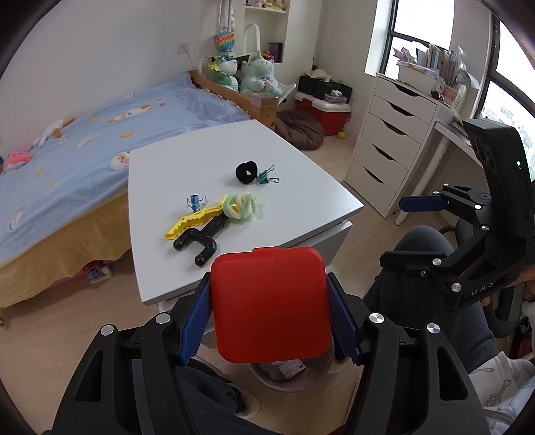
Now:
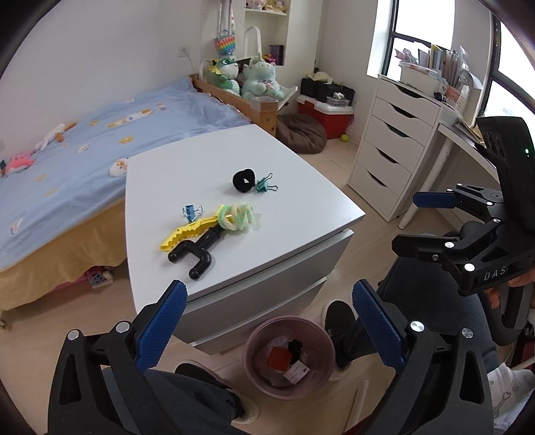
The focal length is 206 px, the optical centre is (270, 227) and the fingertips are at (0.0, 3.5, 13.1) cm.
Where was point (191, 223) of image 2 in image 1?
[195, 212]
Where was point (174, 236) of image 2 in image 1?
[179, 225]
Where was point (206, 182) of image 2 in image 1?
[209, 174]
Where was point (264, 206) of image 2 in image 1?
[267, 197]
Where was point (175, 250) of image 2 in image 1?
[180, 238]
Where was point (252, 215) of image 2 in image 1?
[255, 204]
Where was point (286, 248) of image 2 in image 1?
[289, 237]
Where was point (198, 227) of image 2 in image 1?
[202, 215]
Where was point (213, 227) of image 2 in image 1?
[218, 216]
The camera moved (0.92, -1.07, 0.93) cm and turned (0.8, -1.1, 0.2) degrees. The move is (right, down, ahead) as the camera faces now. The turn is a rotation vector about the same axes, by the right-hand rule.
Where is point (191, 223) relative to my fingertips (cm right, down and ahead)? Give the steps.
Same point in image 1: (195, 212)
Lens distortion: small
Without the rotation = (195, 212) rotated by (-0.8, 1.1, -0.2) degrees = (199, 215)
Parallax in x = 199 - 191 = 8 px, too small to triangulate
Estimated depth: about 25.3 cm
Right of the camera: about -10.2 cm
Down from the camera: about -0.4 cm
Offset = (right, down, depth) - fingertips = (-10.2, -0.4, 25.3) - (0.0, 3.5, 13.1) = (-10.2, -3.9, 12.2) cm
Between the fingers? no
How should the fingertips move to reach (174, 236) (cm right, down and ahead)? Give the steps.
Same point in image 1: (179, 225)
Lens distortion: too large to triangulate
Estimated depth: about 23.7 cm
Right of the camera: about -12.0 cm
Down from the camera: about 1.2 cm
Offset = (right, down, depth) - fingertips = (-12.0, 1.2, 23.7) - (0.0, 3.5, 13.1) = (-12.0, -2.3, 10.6) cm
Between the fingers? no
